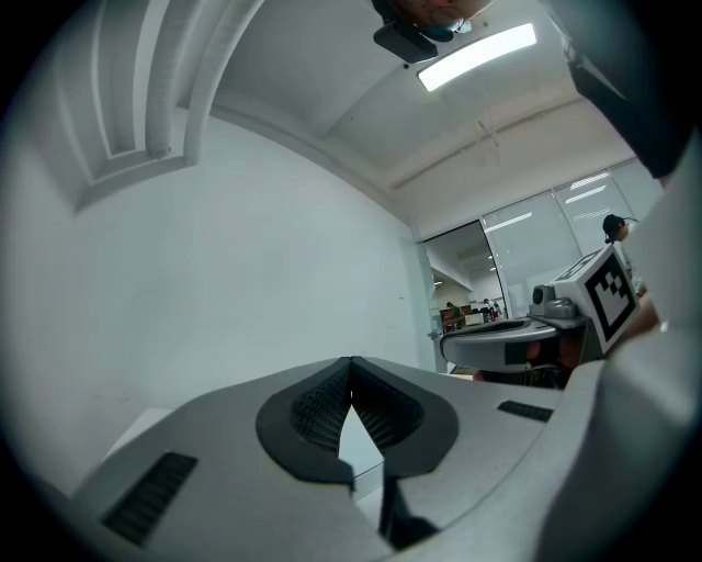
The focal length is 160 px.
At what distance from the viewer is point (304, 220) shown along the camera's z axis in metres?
1.054

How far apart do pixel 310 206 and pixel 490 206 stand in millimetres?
2186

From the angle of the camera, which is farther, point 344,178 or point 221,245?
point 344,178

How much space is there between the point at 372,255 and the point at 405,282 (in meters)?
0.546

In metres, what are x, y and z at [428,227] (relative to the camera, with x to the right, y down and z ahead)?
(1.163, -0.790, 2.322)

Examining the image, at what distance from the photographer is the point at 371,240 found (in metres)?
1.509

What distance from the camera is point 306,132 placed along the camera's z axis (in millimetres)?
1535

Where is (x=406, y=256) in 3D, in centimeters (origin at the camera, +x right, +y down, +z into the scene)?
(65.9, -28.3, 192.6)

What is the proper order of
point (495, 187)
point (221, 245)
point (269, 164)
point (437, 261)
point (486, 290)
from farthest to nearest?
point (486, 290), point (437, 261), point (495, 187), point (269, 164), point (221, 245)

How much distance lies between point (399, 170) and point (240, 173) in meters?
2.464

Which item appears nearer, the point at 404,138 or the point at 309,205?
the point at 309,205

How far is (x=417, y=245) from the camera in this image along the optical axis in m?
2.244

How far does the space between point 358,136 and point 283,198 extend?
1.723m

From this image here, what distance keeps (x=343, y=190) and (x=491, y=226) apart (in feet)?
6.126

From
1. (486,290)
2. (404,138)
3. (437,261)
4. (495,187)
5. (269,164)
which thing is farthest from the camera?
(486,290)

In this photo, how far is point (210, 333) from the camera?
0.562m

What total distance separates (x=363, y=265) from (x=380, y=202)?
142.3cm

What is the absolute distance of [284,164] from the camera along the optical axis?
3.434 feet

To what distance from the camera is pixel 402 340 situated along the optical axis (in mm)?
1443

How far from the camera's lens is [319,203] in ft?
3.907

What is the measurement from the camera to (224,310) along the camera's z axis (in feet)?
2.061

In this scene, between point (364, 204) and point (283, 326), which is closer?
point (283, 326)

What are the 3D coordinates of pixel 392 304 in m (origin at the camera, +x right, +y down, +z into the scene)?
(0.368, 0.225, 1.469)
